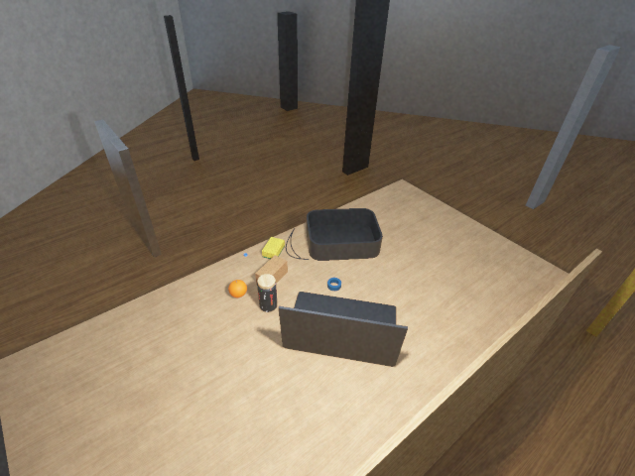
* **depth to point 149,225:** 2.29 m
* **depth of the box at 274,269:** 1.35 m
* **range the box at 274,269 to the bin at 343,231:** 0.40 m
* **distance from camera to the jar at 267,293:** 1.21 m
* **estimated depth of the bin at 343,231:** 1.62 m
* **z offset point 99,269 from point 382,393:** 1.27 m
